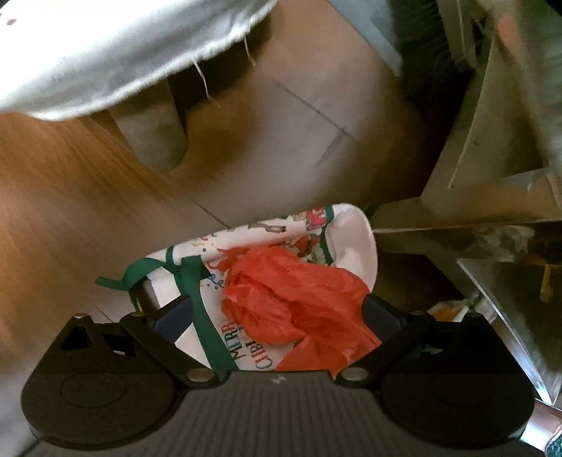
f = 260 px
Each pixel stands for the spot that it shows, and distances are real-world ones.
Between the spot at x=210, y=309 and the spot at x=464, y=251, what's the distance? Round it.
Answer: Around 19 centimeters.
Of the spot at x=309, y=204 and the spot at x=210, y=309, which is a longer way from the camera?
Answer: The spot at x=309, y=204.
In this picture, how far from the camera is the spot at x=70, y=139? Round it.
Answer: Around 20 centimeters.
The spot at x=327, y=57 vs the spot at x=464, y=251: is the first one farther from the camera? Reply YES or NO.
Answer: YES.
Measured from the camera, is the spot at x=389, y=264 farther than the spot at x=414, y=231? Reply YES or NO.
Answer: YES.
